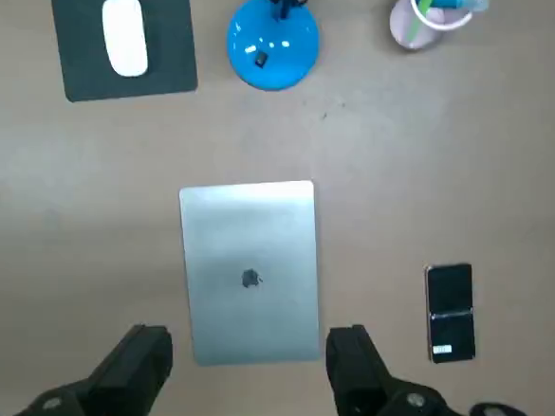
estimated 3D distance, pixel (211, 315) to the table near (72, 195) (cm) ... 30
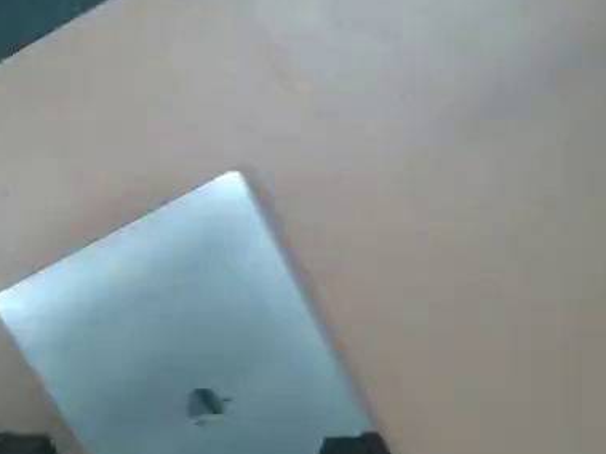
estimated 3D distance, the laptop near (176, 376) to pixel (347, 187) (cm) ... 20
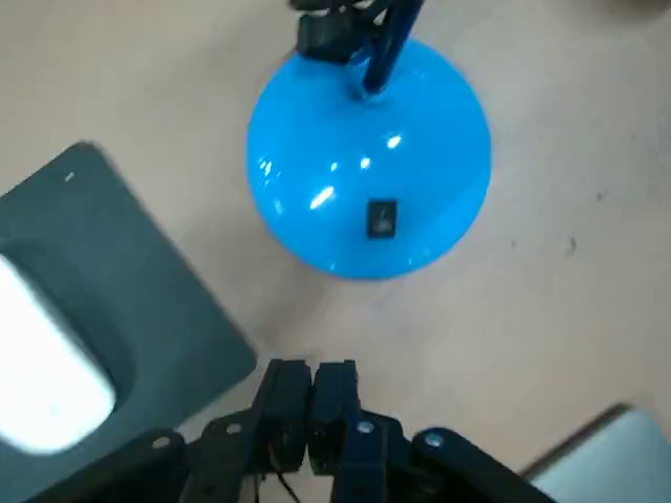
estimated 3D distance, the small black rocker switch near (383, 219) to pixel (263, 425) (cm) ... 12
